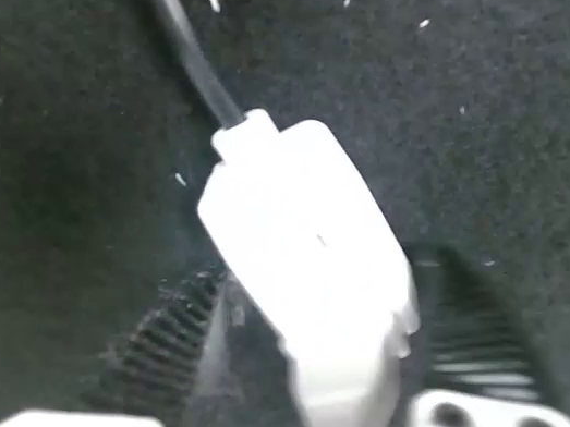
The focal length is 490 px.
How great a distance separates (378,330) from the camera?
100 mm

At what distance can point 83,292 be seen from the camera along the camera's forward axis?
0.127 m

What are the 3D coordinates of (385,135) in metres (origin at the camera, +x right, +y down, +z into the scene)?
(0.022, -0.017, 0.106)

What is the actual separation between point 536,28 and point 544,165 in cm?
3.0

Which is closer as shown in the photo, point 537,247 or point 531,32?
point 531,32

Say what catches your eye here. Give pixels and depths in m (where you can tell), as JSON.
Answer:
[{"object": "thick black wire", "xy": [172, 27]}, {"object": "white block", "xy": [298, 233], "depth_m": 0.098}]

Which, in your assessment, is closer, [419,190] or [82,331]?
[419,190]

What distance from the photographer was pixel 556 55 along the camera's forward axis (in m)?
0.098

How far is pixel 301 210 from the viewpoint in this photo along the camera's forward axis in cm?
9.7

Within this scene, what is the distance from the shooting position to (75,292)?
127mm

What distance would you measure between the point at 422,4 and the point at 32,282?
111 millimetres

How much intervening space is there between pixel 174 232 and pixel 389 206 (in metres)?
0.051

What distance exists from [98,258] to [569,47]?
114mm

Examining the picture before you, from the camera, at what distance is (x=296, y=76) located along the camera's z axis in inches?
3.94

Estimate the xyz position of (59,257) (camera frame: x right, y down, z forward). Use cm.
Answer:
(-5.5, 1.1, 12.2)

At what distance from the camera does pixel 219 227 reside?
0.100m

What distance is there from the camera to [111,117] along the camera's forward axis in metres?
0.105

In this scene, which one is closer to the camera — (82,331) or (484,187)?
(484,187)
